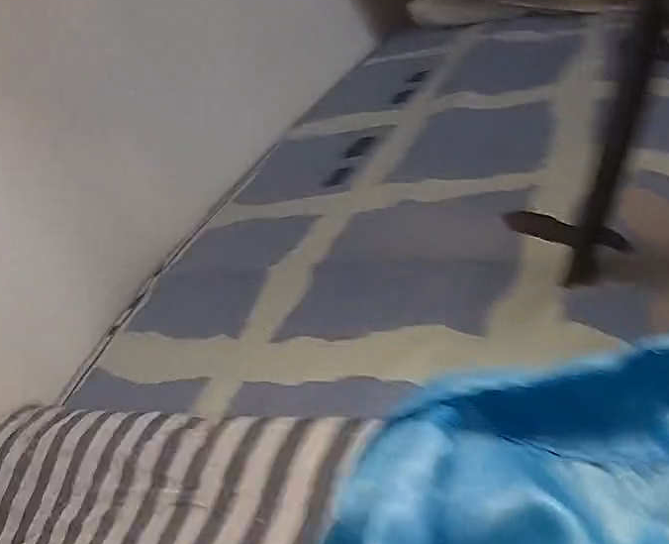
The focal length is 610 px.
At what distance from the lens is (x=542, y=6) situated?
2.141ft

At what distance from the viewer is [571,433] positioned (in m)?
0.174

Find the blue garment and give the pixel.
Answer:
[644, 523]

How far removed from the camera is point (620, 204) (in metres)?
0.329

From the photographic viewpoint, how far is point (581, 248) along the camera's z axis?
0.296m
